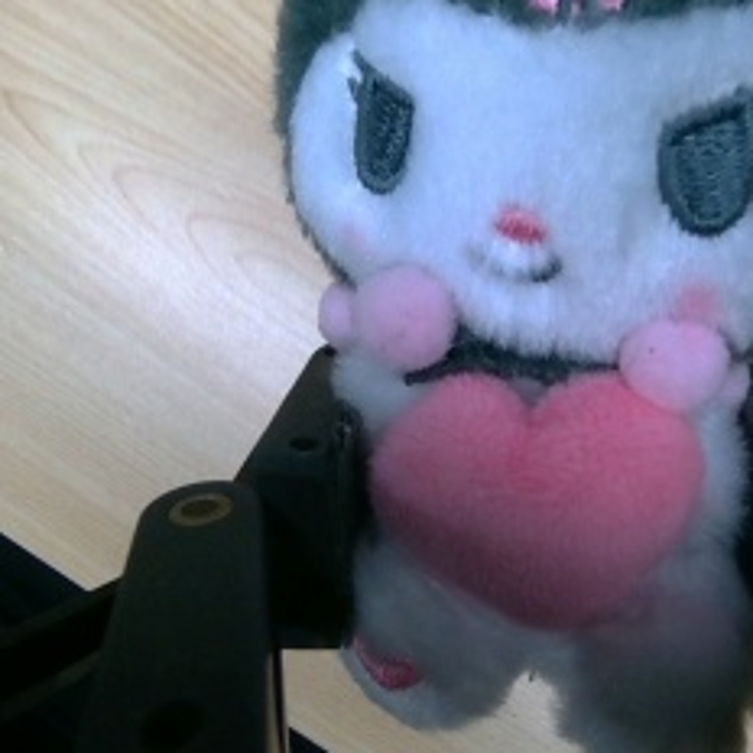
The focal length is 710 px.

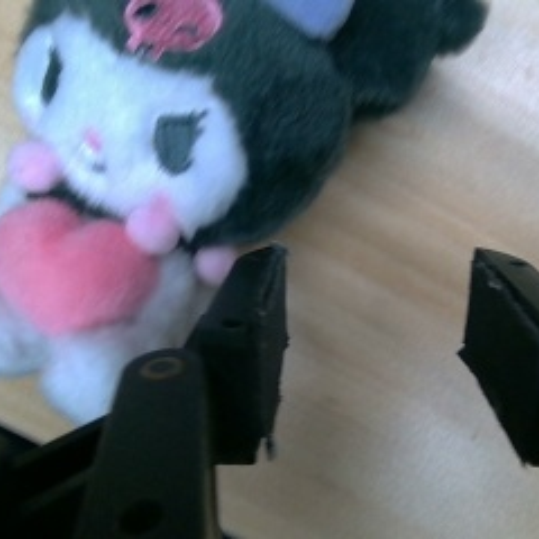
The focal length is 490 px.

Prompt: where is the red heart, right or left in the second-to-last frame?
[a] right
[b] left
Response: a

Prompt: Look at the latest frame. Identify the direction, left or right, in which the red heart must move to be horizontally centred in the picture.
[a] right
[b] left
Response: a

